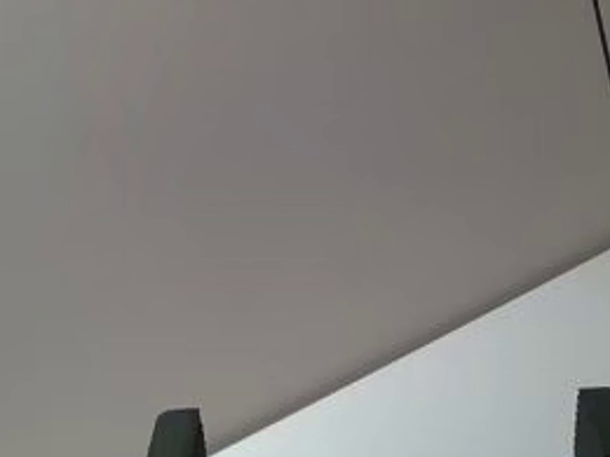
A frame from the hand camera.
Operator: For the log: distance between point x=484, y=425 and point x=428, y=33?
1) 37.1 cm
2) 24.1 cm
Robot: 2) 24.1 cm
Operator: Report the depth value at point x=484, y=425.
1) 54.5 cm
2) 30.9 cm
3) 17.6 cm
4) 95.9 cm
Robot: 1) 54.5 cm
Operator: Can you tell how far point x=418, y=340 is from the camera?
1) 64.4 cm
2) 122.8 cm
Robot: 1) 64.4 cm
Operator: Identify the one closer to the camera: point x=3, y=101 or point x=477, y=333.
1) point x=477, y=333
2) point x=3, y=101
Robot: 2) point x=3, y=101
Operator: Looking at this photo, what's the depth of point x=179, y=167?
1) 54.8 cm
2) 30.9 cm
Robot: 1) 54.8 cm
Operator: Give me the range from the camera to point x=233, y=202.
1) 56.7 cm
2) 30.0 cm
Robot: 1) 56.7 cm
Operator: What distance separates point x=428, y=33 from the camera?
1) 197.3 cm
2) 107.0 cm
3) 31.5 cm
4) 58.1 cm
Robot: 4) 58.1 cm
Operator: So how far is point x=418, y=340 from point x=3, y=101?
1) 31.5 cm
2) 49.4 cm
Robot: 1) 31.5 cm
